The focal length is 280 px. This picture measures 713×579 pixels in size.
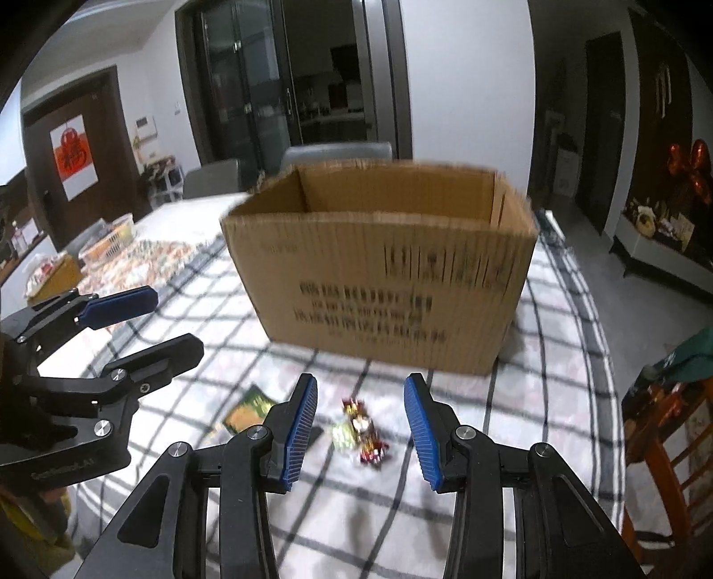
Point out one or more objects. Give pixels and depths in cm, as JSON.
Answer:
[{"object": "small red-and-gold wrapped candies", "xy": [363, 430], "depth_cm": 20.0}]

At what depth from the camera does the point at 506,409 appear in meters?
0.209

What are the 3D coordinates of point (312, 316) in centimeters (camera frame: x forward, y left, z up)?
(24.0, 4.3, -0.9)

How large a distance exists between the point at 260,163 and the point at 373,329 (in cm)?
189.8

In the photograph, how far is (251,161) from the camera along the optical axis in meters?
1.660

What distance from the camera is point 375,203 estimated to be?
29.8cm

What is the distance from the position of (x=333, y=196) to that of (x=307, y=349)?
178 millimetres

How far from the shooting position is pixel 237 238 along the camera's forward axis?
198 mm

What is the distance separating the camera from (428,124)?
1.069 m

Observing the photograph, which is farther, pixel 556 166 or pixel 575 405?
pixel 556 166

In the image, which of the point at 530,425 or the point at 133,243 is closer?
the point at 530,425

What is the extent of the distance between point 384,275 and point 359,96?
3.858 meters

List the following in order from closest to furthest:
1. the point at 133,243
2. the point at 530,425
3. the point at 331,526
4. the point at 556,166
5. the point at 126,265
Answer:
the point at 331,526
the point at 530,425
the point at 126,265
the point at 133,243
the point at 556,166

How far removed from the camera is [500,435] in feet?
0.631

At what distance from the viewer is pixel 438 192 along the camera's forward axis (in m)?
0.267

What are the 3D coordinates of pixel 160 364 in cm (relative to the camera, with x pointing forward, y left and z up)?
(9.6, 8.8, -2.5)

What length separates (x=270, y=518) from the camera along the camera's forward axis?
0.159 metres

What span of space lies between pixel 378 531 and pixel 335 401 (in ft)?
0.401
